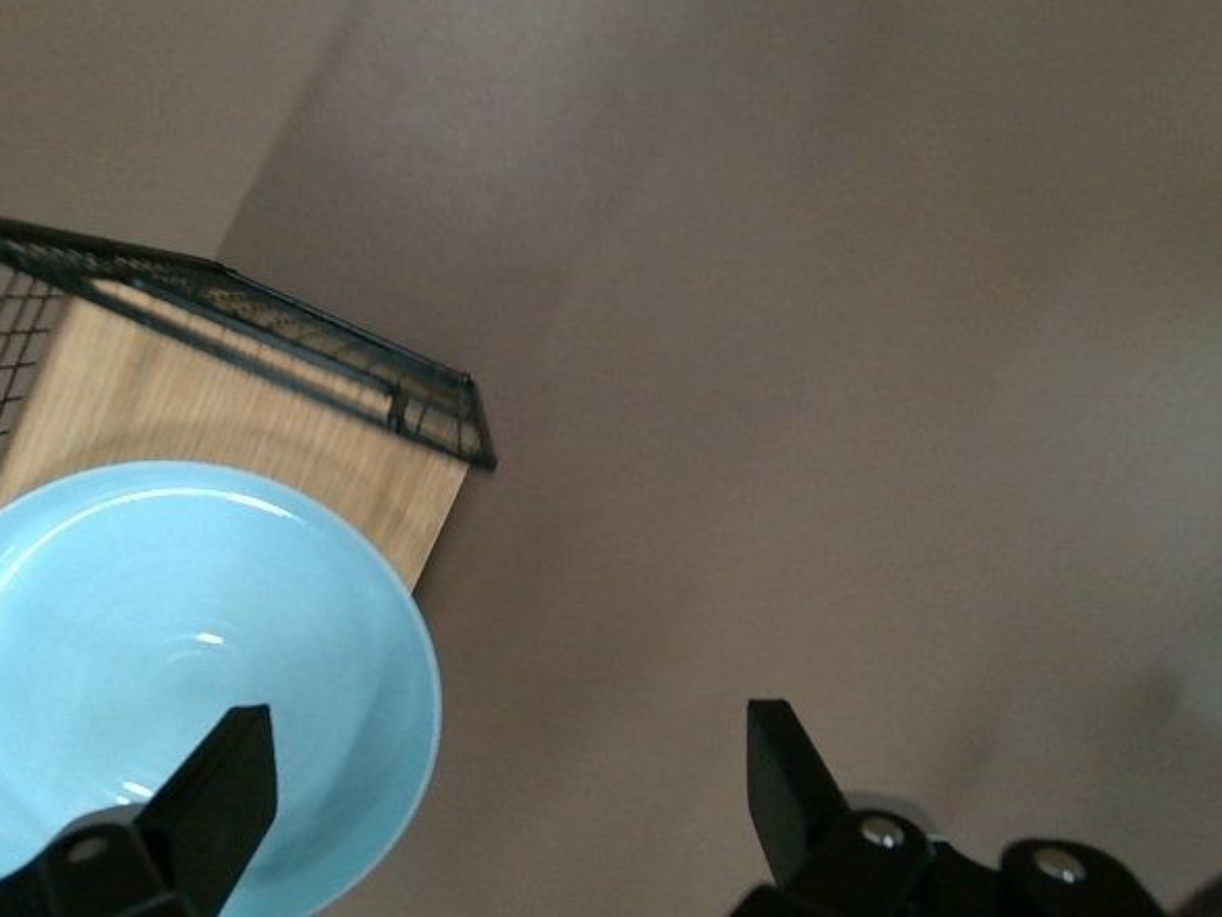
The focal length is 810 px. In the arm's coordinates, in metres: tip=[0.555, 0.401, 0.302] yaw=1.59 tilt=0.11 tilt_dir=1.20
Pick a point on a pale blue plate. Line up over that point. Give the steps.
Pale blue plate: pixel (135, 600)
Where the gripper would land: (486, 444)
Offset right in the image ≈ -0.129 m
Offset up in the image ≈ -0.023 m
Image right, in the arm's axes = (cos(yaw), sin(yaw)) = (cos(1.59), sin(1.59)) = (-0.019, 1.000)
Image up, in the arm's axes = (-sin(yaw), cos(yaw)) = (-1.000, -0.019)
Move = offset right × image right + offset up × image up = -0.129 × (-0.019, 1.000) + (-0.023) × (-1.000, -0.019) = (0.025, -0.129) m
New position = tip + move = (0.555, 0.401) + (0.025, -0.129) = (0.580, 0.272) m
Distance to move = √(0.025² + (-0.129)²) = 0.131 m
Lined up before moving (within 0.02 m)? 0.131 ≥ 0.02, so no
